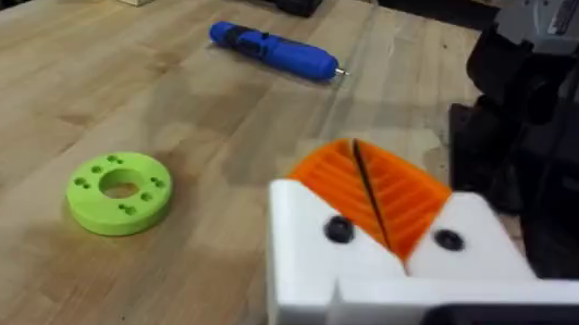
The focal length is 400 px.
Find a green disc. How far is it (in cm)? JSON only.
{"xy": [116, 215], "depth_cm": 32.4}
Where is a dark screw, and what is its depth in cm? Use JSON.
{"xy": [339, 229], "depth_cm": 11.0}
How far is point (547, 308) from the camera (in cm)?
8.2
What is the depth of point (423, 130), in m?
0.52
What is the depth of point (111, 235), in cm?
32.6
